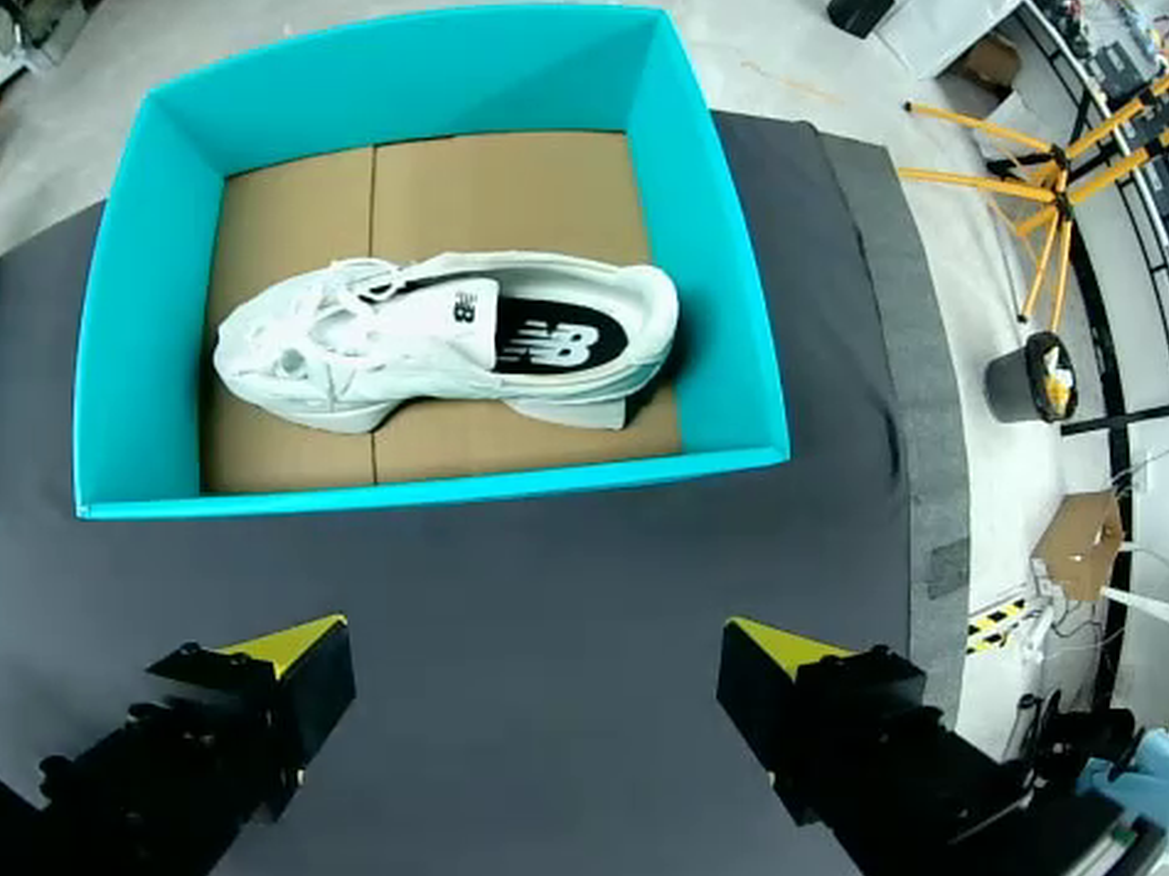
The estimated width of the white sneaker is 7.6cm.
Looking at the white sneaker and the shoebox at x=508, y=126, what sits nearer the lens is the white sneaker.
